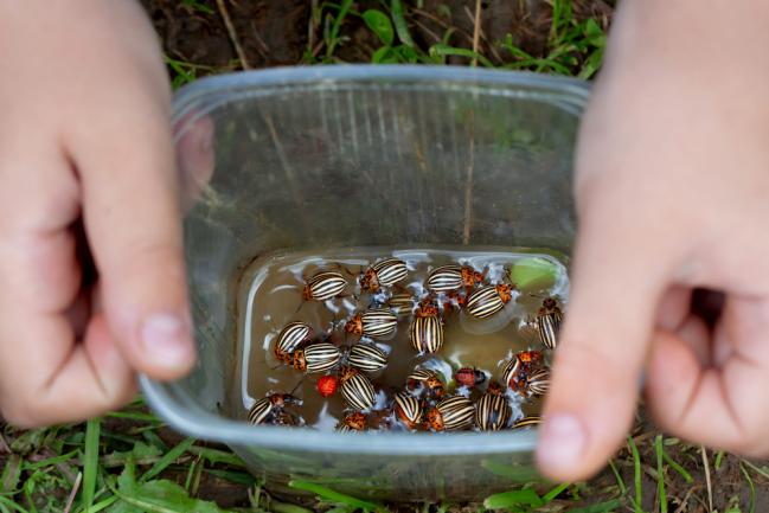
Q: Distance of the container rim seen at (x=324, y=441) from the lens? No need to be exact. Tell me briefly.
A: Estimated at 25 cm.
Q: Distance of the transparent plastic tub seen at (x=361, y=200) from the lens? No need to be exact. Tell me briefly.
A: Estimated at 32 cm.
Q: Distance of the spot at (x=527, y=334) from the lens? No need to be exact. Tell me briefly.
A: Estimated at 33 cm.
